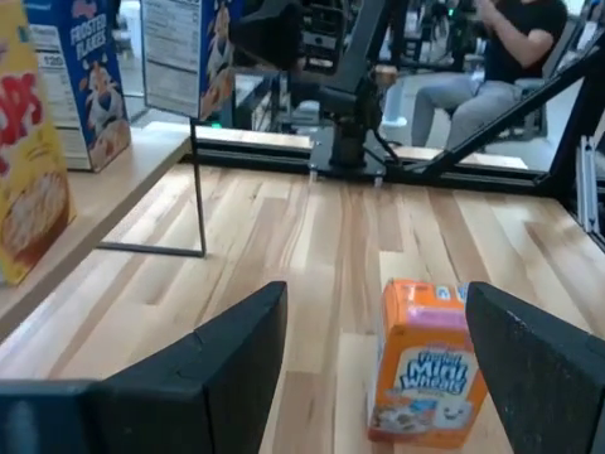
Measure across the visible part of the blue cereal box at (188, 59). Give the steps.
Real span ≈ 6.4 cm
Endpoints: (143, 59), (232, 59)
Span in the image = 232 − 143 = 89 px
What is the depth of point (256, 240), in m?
0.52
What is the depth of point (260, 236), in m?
0.52
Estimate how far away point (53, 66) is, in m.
0.26
